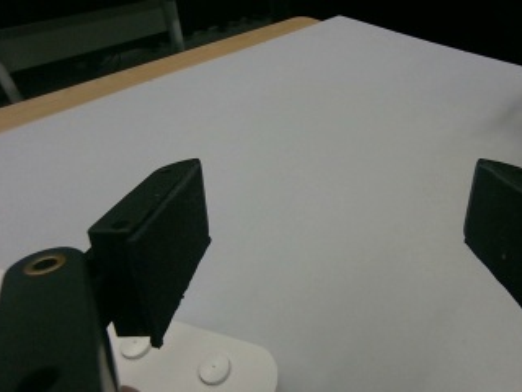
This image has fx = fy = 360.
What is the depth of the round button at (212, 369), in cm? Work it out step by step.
Actual span: about 1.5 cm
Opposite edges: (199, 369), (230, 369)
Span in the image = 230 - 199 = 31 px
Depth = focal length * actual span / span in the image = 360 * 1.5 / 31 = 17.4 cm
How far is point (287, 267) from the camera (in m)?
0.252
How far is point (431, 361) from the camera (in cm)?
20.6
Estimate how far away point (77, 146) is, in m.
0.344
